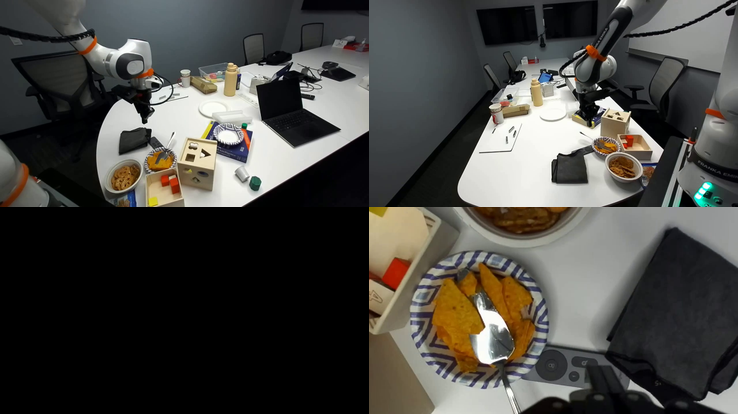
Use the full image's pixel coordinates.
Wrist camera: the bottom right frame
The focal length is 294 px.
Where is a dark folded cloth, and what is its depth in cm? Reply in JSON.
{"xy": [690, 311], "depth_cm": 33.5}
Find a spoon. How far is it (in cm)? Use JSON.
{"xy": [494, 339], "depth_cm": 33.0}
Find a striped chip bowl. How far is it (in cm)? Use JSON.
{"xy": [539, 322], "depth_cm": 31.9}
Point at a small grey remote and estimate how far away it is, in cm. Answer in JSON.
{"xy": [551, 365], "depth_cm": 35.7}
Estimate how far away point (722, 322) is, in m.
0.340
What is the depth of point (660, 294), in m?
0.322
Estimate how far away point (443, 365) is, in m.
0.330
